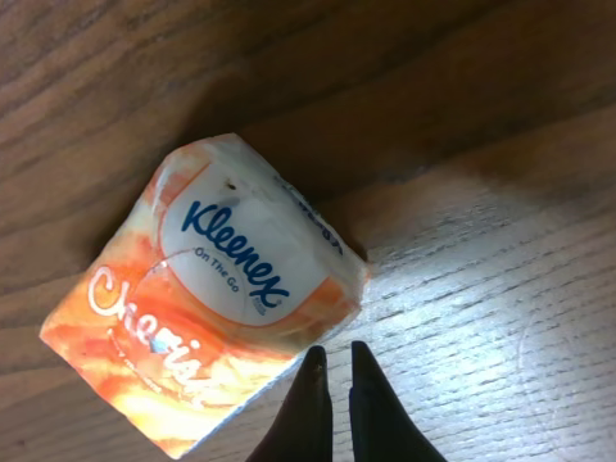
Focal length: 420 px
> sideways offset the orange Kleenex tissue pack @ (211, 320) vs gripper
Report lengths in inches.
1.0in to the left.
